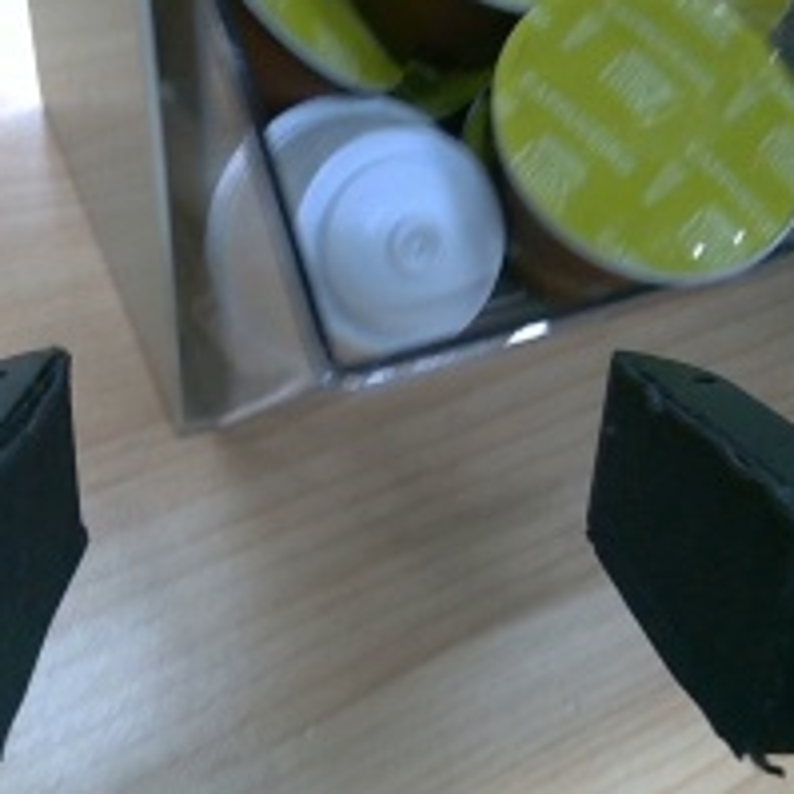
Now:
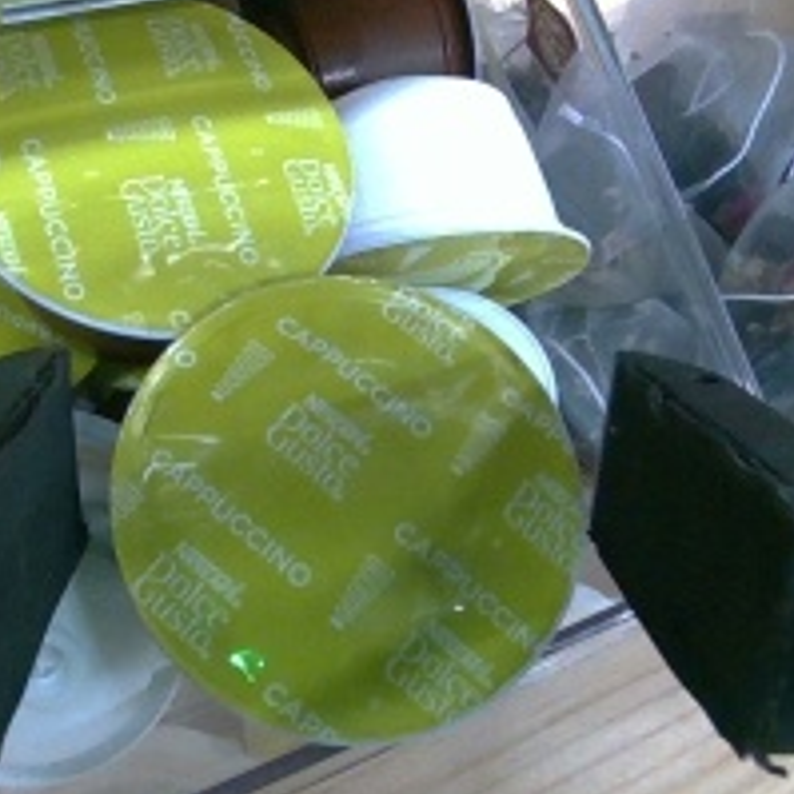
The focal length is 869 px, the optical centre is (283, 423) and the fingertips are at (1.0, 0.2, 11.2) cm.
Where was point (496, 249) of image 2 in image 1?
out of view
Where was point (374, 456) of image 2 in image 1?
[673, 98]
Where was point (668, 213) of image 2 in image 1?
out of view
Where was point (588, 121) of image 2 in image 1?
out of view
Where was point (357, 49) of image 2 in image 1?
out of view
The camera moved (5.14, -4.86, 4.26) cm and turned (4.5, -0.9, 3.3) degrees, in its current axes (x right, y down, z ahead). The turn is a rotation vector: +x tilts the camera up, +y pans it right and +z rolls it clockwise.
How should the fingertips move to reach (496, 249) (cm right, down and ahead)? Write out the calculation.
Same point in image 1: out of view, so can't triangulate
Depth by eye ≈ 12.4 cm
Right of the camera = (x - centre x) * depth / focal length = (496 - 283) * 12.4 / 869 = 3.0 cm
Down from the camera = (y - centre y) * depth / focal length = (249 - 423) * 12.4 / 869 = -2.5 cm
Offset = (right, down, depth) - fingertips = (3.0, -2.5, 12.4) - (1.0, 0.2, 11.2) = (2.0, -2.7, 1.2) cm
Between the fingers? no
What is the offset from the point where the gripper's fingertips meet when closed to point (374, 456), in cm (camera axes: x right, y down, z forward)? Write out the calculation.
Same point in image 1: (673, 98)
Lens distortion: small
Corrected for the turn = (673, 98) rotated by (-4.5, 0.9, -3.3) degrees = (662, 150)
Shift in y = 150 - 456 = -306 px
Pixels from centre = 150 - 423 = -273 px
Depth = (focal length * move down - pixels from centre * move ahead) / shift = (869 * (-4.86) - (-273) * 4.26) / (-306) = (-4223.34 - (-1162.98)) / (-306) = -3060.36 / (-306) = 10.0 cm
Right of the camera = (x - centre x) * depth / focal length = (374 - 283) * 10.0 / 869 = 1.0 cm
Down from the camera = (y - centre y) * depth / focal length = (456 - 423) * 10.0 / 869 = 0.4 cm
Offset = (right, down, depth) - fingertips = (1.0, 0.4, 10.0) - (1.0, 0.2, 11.2) = (0.0, 0.2, -1.2) cm
Between the fingers? yes
